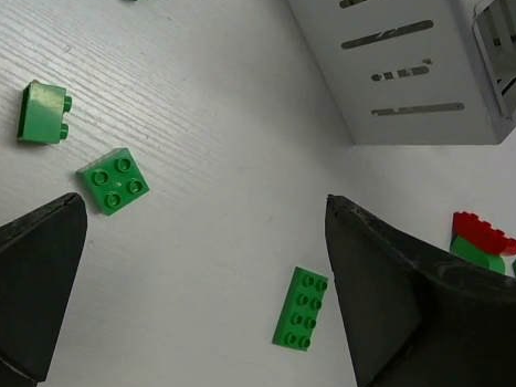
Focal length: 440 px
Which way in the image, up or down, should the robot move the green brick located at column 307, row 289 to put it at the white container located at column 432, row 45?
up
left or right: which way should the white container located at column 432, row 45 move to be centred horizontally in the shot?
left
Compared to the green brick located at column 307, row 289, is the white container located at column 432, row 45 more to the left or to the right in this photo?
right
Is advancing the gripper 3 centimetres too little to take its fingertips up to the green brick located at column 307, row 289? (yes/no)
yes
